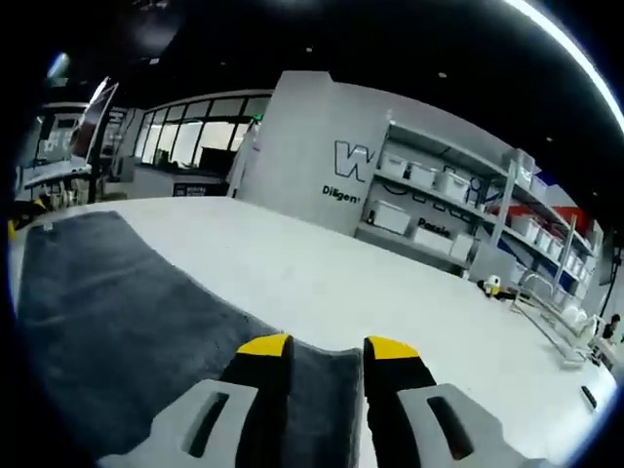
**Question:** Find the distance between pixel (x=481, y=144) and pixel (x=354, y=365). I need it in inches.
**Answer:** I'd say 125in.

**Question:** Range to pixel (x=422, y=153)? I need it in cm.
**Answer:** It's about 224cm away.

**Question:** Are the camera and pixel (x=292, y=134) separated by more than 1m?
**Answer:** Yes.

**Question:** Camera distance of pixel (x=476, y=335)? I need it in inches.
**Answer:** The depth is 13in.

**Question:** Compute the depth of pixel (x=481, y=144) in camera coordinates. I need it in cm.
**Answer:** About 200cm from the camera.

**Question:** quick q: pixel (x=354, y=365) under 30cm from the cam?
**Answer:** Yes.

